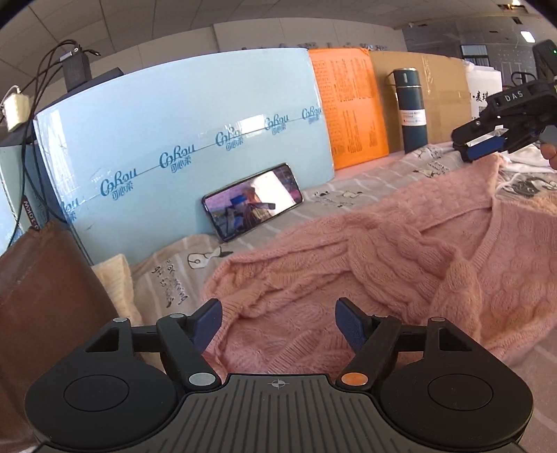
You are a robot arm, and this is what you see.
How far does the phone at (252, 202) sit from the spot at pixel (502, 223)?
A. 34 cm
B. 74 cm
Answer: A.
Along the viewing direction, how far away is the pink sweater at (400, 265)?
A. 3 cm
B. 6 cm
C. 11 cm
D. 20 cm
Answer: D.
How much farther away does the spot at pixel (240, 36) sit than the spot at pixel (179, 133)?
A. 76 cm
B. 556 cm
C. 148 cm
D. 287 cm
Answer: D.
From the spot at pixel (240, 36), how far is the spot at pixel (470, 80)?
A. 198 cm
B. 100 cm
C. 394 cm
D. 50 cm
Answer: C.
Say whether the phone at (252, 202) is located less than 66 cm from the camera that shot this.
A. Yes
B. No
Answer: A.
